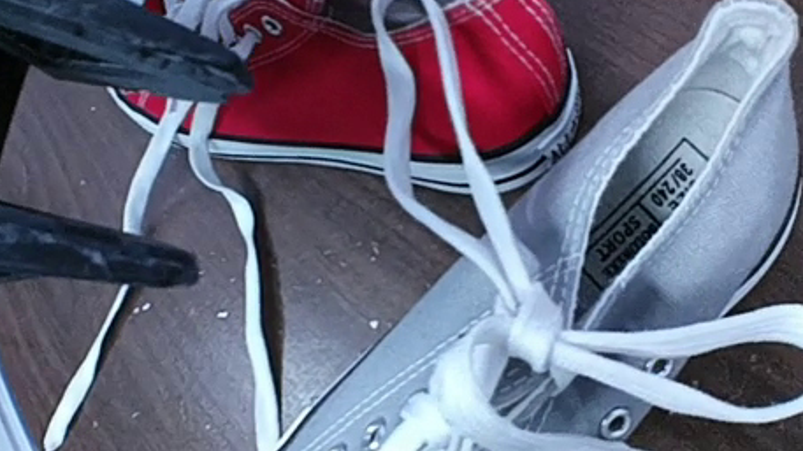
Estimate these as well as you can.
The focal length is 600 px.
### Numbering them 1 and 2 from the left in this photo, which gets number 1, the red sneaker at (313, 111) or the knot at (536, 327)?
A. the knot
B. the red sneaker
B.

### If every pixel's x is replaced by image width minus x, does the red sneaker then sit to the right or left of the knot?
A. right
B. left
A.

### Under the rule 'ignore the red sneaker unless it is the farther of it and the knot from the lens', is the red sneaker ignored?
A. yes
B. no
B.

